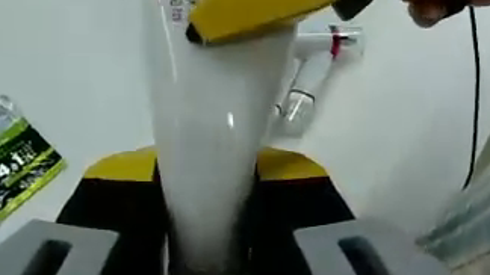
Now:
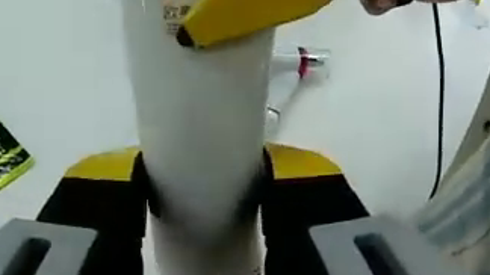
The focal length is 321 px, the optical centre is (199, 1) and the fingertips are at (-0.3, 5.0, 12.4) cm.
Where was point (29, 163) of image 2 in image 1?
[61, 166]
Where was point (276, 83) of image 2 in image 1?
[309, 66]
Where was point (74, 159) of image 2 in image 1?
[95, 159]
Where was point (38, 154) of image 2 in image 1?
[69, 155]
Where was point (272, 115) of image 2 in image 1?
[307, 100]
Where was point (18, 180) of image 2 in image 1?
[51, 183]
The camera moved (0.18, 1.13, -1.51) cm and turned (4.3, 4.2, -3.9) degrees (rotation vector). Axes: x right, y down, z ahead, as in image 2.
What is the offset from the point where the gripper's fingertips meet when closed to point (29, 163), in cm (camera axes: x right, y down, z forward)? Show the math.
Same point in image 1: (61, 166)
Lens distortion: too large to triangulate
Estimated depth ≈ 26.8 cm
Right of the camera ≈ -17.7 cm
Down from the camera ≈ 16.9 cm
Offset = (right, down, depth) − fingertips = (-17.7, 16.9, 26.8) − (-0.3, 5.0, 12.4) = (-17.4, 11.9, 14.4) cm
Between the fingers? no
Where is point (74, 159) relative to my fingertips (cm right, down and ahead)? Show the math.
Same point in image 1: (95, 159)
Lens distortion: too large to triangulate
Estimated depth ≈ 28.5 cm
Right of the camera ≈ -12.9 cm
Down from the camera ≈ 16.3 cm
Offset = (right, down, depth) − fingertips = (-12.9, 16.3, 28.5) − (-0.3, 5.0, 12.4) = (-12.6, 11.3, 16.1) cm
Between the fingers? no
